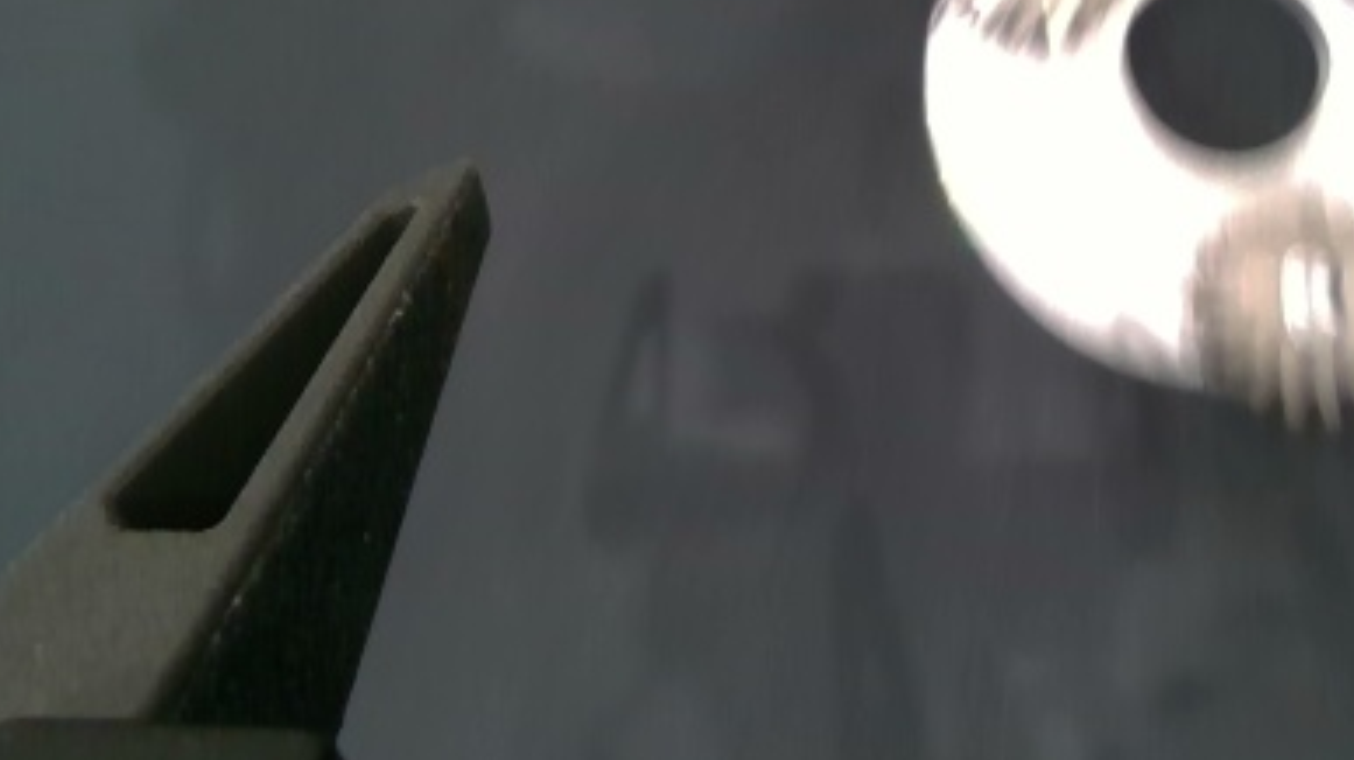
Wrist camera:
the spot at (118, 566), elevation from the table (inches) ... 7.5
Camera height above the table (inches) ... 10.4
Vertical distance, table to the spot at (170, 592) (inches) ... 7.6
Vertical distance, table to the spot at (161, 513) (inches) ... 7.2
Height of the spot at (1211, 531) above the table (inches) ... 0.0
